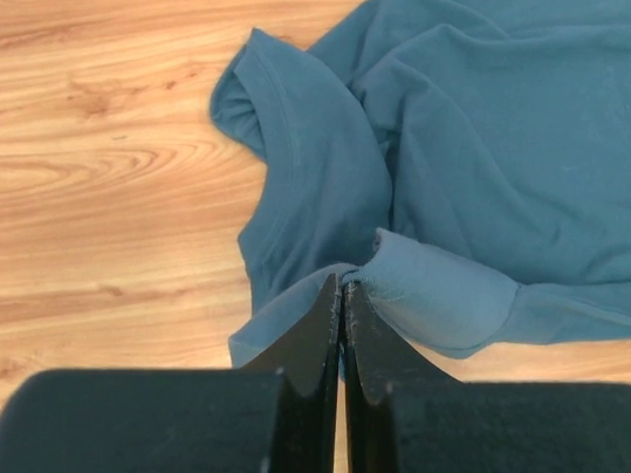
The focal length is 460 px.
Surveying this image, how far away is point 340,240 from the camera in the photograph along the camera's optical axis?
0.384 meters

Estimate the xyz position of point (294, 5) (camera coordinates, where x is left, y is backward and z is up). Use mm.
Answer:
(20, -428, 220)

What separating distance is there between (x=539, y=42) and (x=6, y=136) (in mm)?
494

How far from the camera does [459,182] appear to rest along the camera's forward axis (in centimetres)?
39.5

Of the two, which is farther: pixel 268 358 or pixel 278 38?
pixel 278 38

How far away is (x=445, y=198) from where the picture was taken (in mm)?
393

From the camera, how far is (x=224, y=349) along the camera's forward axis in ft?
1.280

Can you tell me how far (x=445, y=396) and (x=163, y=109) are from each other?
43.4 centimetres

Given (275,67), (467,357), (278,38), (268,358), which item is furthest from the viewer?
(278,38)

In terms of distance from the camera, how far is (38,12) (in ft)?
1.432

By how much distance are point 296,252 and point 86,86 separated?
249 mm

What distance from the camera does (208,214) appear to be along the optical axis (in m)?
0.406

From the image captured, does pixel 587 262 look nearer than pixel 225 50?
Yes

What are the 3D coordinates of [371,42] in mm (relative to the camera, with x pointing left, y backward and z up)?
(-51, -410, 177)

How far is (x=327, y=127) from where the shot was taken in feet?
1.314

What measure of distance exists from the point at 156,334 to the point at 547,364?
1.086 feet

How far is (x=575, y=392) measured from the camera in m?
0.032

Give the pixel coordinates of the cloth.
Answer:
[432,292]
